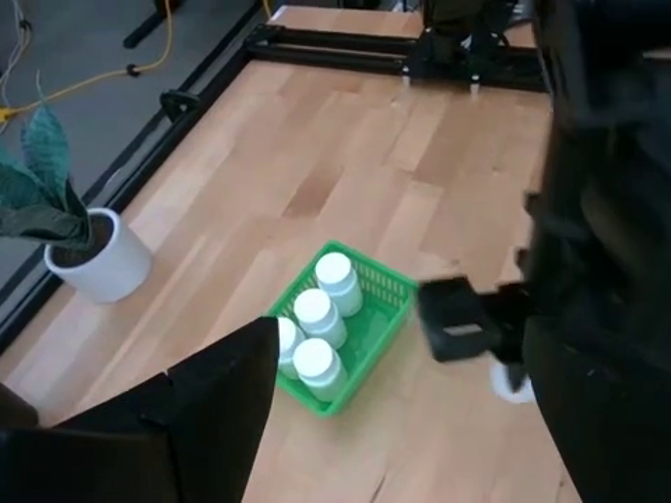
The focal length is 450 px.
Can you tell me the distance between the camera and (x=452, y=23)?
0.630 meters

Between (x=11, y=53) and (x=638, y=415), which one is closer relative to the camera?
(x=638, y=415)

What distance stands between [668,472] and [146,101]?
2788 mm

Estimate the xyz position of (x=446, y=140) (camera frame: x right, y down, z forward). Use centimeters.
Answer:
(15.3, -15.2, 61.9)

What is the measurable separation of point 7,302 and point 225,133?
5.291 feet

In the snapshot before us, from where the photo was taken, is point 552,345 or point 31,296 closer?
point 552,345

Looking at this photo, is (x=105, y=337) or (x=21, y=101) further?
(x=21, y=101)

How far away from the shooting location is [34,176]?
0.472 meters

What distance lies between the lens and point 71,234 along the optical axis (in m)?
0.498

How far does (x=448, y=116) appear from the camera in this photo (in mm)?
646

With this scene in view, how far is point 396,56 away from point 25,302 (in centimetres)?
63.9

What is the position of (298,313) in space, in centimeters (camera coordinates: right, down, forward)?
(-3.4, 5.8, 42.0)

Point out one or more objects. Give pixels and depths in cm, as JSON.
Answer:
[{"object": "basket", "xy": [386, 302], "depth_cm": 48.6}]

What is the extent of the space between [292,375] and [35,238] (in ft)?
0.994

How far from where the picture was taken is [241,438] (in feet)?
0.270

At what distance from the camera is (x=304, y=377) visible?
1.265 feet

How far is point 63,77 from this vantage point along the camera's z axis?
2.813 metres

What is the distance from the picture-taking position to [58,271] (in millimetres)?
515
